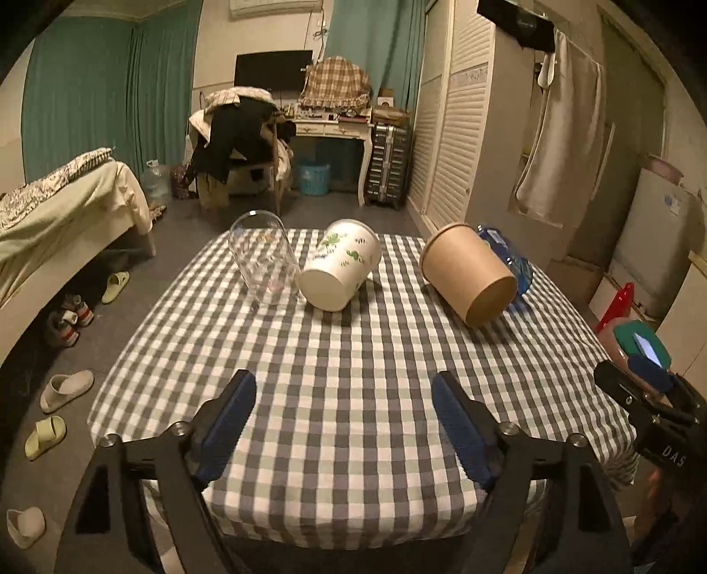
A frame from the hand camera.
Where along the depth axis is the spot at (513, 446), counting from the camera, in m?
Roughly 0.061 metres from the viewpoint.
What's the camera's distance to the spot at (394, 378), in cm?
21.0 centimetres.
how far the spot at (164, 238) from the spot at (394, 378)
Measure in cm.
184.4 centimetres
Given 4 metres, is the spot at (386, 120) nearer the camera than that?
Yes
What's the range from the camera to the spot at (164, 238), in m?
Estimated at 1.490 metres.
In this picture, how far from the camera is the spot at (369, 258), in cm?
Roughly 27.7 centimetres.
